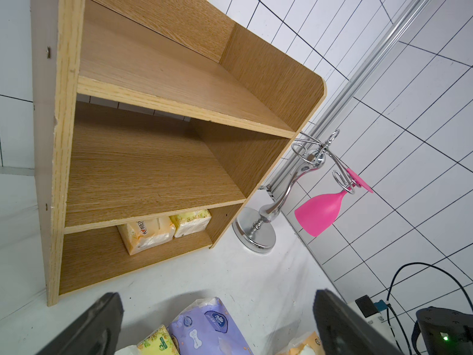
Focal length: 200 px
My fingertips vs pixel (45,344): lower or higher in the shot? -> The fingertips are higher in the shot.
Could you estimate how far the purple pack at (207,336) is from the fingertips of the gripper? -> The distance separating the purple pack at (207,336) from the fingertips is 0.273 m.
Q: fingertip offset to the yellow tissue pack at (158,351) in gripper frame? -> The displacement from the fingertips to the yellow tissue pack at (158,351) in the end-effector frame is 0.072 m to the left, 0.224 m down and 0.087 m forward.
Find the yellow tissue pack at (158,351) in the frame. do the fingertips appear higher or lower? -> In the frame, the fingertips appear higher than the yellow tissue pack at (158,351).
